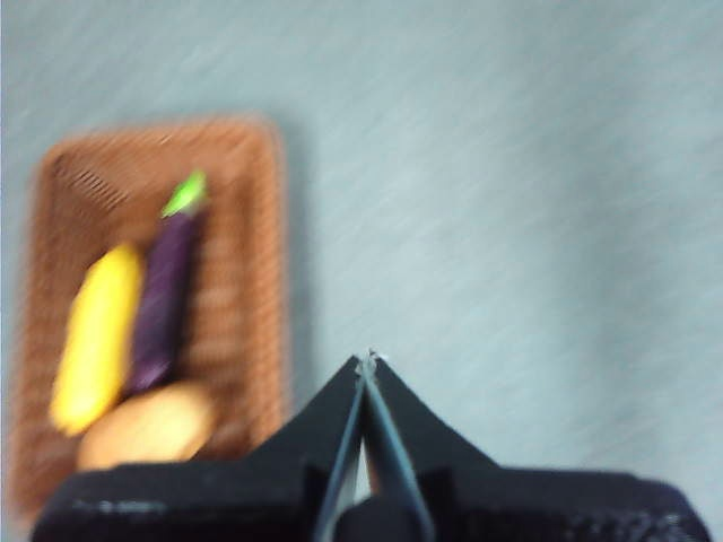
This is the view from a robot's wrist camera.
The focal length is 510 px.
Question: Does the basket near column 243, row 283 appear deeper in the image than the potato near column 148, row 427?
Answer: Yes

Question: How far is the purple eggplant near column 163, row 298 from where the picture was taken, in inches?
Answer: Maybe 15.5 inches.

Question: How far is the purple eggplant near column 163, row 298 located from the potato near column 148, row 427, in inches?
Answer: They're about 3.8 inches apart.

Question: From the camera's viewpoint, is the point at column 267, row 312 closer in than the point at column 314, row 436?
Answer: No

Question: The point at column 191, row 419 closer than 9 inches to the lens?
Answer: No

